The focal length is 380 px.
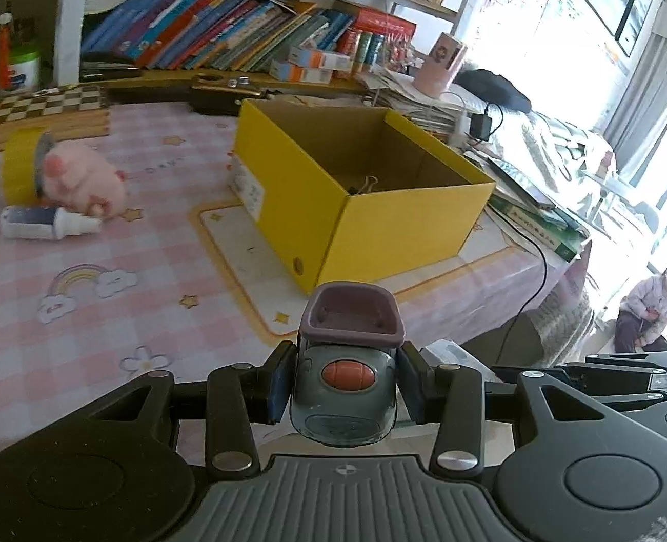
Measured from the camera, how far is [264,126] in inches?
14.71

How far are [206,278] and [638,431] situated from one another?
0.346 metres

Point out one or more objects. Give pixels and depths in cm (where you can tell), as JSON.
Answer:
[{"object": "yellow tape roll", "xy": [20, 164], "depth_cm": 28.5}, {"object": "pink plush pig", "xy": [84, 177], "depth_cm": 31.9}, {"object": "open yellow box", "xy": [389, 231], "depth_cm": 35.9}, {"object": "pink checked tablecloth", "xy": [102, 318], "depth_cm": 27.8}, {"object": "white spray bottle", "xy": [45, 221], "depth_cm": 29.5}, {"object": "binder clip", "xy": [368, 184]}]

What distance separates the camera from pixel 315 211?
329mm

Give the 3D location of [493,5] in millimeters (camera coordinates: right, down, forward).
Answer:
(668, -1108, 1220)

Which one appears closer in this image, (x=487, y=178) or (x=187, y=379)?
(x=187, y=379)

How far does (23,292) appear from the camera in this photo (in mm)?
262

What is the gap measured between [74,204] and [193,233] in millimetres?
136

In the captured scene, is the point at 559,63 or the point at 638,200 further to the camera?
the point at 638,200

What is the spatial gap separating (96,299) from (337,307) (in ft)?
0.838

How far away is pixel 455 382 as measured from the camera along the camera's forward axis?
0.298 feet

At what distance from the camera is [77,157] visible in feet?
1.035

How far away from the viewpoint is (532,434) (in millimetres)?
67

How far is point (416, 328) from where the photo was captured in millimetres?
408

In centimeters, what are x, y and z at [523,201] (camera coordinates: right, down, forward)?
(34.6, -12.5, 63.2)

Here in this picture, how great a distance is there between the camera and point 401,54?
90.1 centimetres

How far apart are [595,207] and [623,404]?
2402 millimetres

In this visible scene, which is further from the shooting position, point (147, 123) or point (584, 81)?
point (584, 81)
